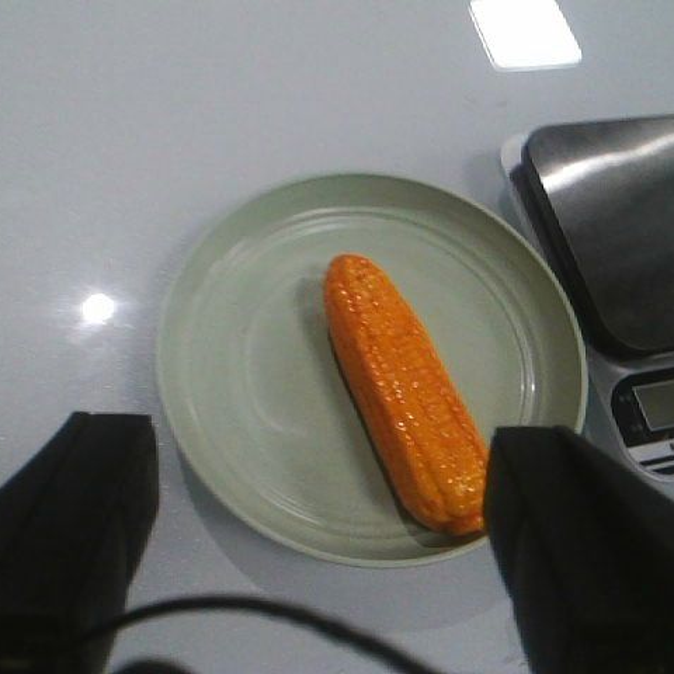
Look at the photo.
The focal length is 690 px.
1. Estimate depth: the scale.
Approximately 13.5 inches.
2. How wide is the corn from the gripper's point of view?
Approximately 1.6 inches.
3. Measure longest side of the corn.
Approximately 5.2 inches.
